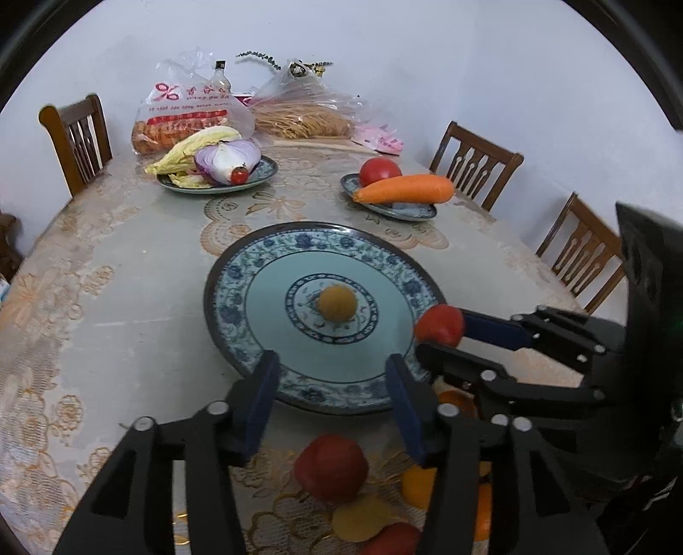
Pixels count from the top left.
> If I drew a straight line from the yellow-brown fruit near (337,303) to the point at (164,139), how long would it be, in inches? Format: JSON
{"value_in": 19.3}
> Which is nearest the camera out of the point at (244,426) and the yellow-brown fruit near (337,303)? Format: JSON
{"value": "point at (244,426)"}
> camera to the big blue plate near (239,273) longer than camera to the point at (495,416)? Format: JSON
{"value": true}
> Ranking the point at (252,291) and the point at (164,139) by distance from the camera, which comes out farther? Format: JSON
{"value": "point at (164,139)"}
